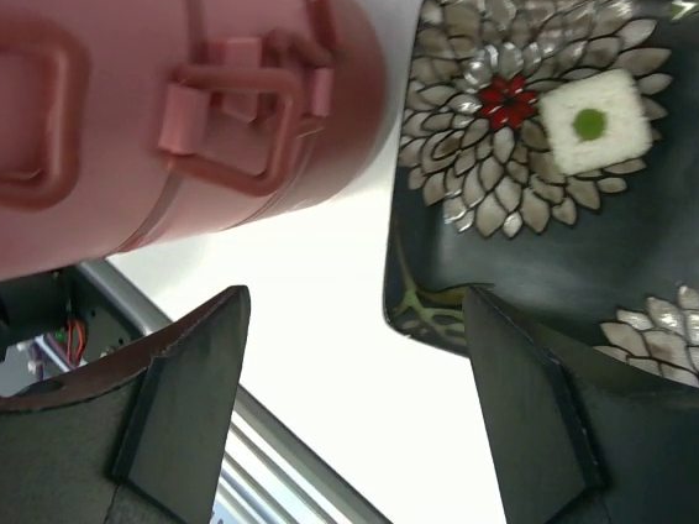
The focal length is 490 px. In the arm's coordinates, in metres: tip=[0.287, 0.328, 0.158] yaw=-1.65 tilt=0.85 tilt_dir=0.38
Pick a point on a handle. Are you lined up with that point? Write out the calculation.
Handle: at (38, 38)
Going straight down, the gripper lands at: (467, 238)
Error right in the image ~ -0.030 m
Error up in the image ~ 0.064 m
Image right, in the arm's axes = (cos(yaw), sin(yaw)) = (cos(-1.65), sin(-1.65)) = (-0.079, -0.997)
Image up, in the arm's axes = (-sin(yaw), cos(yaw)) = (0.997, -0.079)
Move = error right * image right + error up * image up = -0.030 * (-0.079, -0.997) + 0.064 * (0.997, -0.079) = (0.066, 0.025) m
New position = tip + move = (0.287, 0.328) + (0.066, 0.025) = (0.353, 0.353) m
Length of the move = sqrt(0.066**2 + 0.025**2) = 0.071 m
Lined up (within 0.02 m)? 0.071 >= 0.02, so no
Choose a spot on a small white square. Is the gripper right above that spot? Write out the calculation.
Small white square: at (609, 94)
Going straight down, the gripper lands at: (467, 238)
Error right in the image ~ 0.068 m
Error up in the image ~ 0.070 m
Image right, in the arm's axes = (cos(yaw), sin(yaw)) = (cos(-1.65), sin(-1.65)) = (-0.079, -0.997)
Image up, in the arm's axes = (-sin(yaw), cos(yaw)) = (0.997, -0.079)
Move = error right * image right + error up * image up = 0.068 * (-0.079, -0.997) + 0.070 * (0.997, -0.079) = (0.064, -0.073) m
New position = tip + move = (0.287, 0.328) + (0.064, -0.073) = (0.351, 0.255) m
Length of the move = sqrt(0.064**2 + (-0.073)**2) = 0.097 m
Lined up (within 0.02 m)? 0.097 >= 0.02, so no
